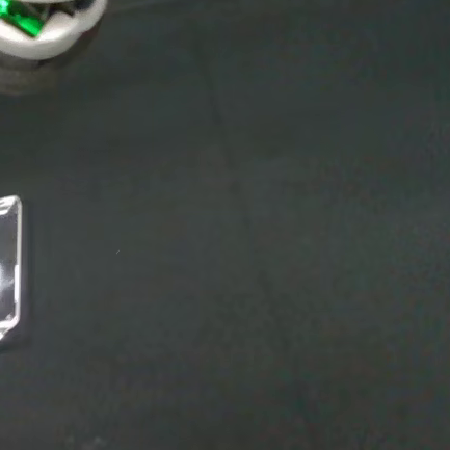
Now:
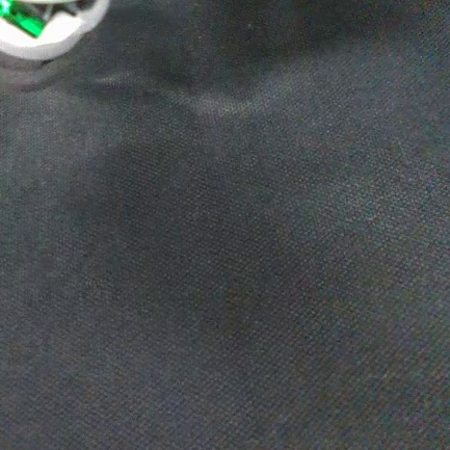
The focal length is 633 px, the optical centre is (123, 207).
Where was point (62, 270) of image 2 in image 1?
[214, 318]
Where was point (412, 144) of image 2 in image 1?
[350, 268]
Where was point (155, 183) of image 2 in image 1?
[248, 283]
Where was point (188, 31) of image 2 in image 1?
[255, 220]
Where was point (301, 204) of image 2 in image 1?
[308, 291]
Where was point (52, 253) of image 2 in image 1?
[209, 311]
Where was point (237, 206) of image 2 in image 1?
[283, 292]
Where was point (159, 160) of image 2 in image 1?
[249, 274]
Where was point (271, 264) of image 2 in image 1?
[298, 314]
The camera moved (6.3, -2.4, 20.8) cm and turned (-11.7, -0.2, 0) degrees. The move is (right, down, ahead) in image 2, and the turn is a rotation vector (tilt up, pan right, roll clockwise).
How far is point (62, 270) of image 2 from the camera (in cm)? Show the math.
In image 1: (214, 318)
Lens distortion: small
Without the rotation = (214, 318) rotated by (11.7, 0.2, 0) degrees = (215, 188)
Disparity in x = 215 - 62 = 153 px
Pixels from centre = 215 - 123 = 92 px
Depth = (focal length * move right - pixels from centre * move ahead) / disparity = (633 * 6.3 - 92 * 20.8) / 153 = (3987.9 - 1913.6) / 153 = 2074.3 / 153 = 13.6 cm
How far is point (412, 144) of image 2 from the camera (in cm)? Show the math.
In image 1: (350, 268)
Lens distortion: small
Without the rotation = (350, 268) rotated by (11.7, 0.2, 0) degrees = (353, 138)
Disparity in x = 353 - 412 = -59 px
Pixels from centre = 353 - 123 = 230 px
Depth = (focal length * move right - pixels from centre * move ahead) / disparity = (633 * 6.3 - 230 * 20.8) / (-59) = (3987.9 - 4784) / (-59) = -796.1 / (-59) = 13.5 cm
